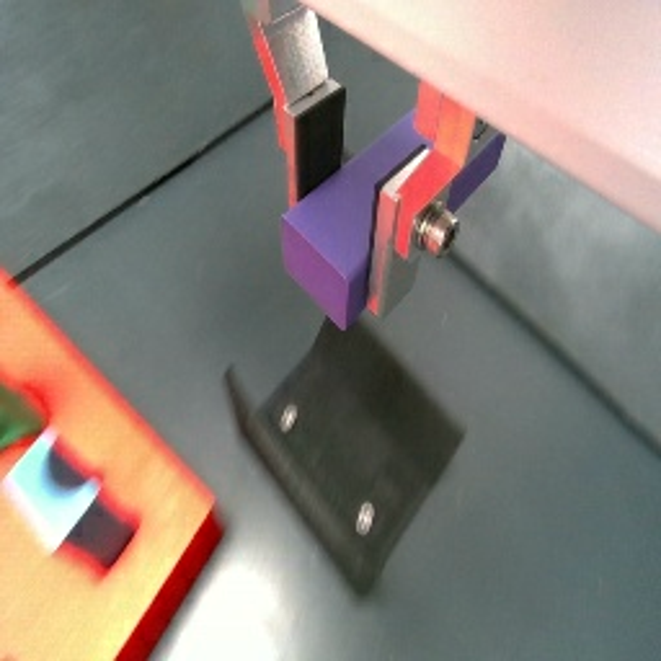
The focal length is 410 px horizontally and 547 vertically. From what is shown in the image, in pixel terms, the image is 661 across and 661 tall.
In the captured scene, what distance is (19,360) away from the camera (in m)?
0.26

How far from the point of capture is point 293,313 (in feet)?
1.14

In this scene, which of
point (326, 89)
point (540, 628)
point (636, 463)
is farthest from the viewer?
point (636, 463)

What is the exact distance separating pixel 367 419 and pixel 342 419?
1.9 cm

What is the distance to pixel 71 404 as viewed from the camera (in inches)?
9.85

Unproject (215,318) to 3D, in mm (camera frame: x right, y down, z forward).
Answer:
(-90, -9, 339)

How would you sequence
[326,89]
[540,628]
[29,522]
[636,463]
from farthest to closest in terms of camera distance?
[636,463] → [540,628] → [29,522] → [326,89]

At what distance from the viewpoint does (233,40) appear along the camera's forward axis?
1.368ft

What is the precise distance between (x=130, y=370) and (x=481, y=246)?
30.6 centimetres

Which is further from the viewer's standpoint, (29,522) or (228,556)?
(228,556)

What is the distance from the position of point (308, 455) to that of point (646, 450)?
26.3cm

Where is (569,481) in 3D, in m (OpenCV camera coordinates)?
(0.184, 0.083, 0.299)

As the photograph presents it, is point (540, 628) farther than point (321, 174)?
Yes

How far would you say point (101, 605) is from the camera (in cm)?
20.7

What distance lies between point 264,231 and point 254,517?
19.7 centimetres

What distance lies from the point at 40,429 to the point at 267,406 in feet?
0.47

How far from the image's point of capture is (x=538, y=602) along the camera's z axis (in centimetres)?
26.4

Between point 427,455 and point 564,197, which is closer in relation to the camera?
point 427,455

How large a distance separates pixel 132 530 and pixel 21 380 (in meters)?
0.11

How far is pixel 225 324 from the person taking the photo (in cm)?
33.8

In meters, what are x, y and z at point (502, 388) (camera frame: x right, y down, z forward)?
(0.146, 0.034, 0.328)

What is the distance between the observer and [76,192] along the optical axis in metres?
0.35

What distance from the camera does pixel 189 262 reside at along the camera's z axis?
36.2 cm
